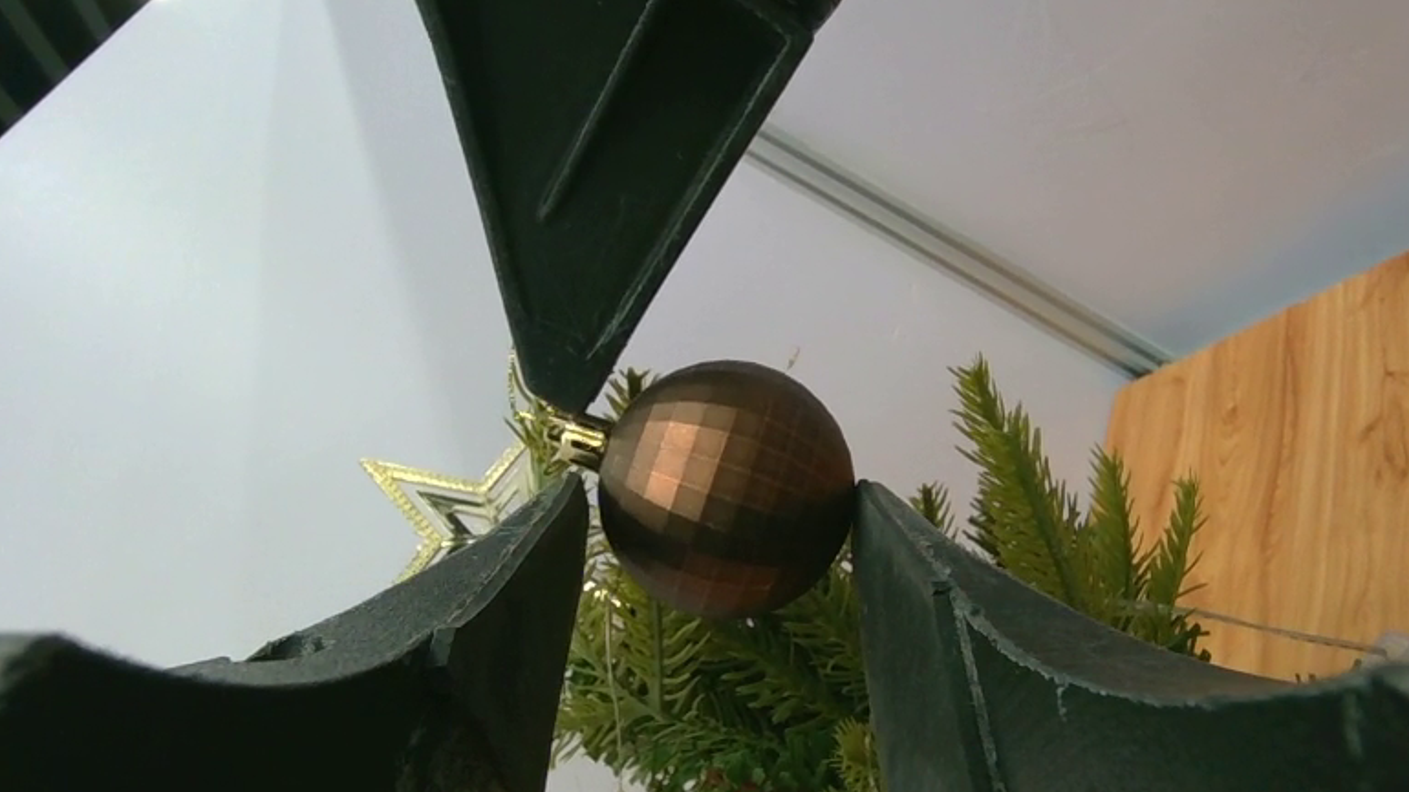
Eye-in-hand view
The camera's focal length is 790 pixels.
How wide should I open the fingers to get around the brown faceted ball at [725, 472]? 4.4 cm
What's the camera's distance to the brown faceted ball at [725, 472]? 12.9 cm
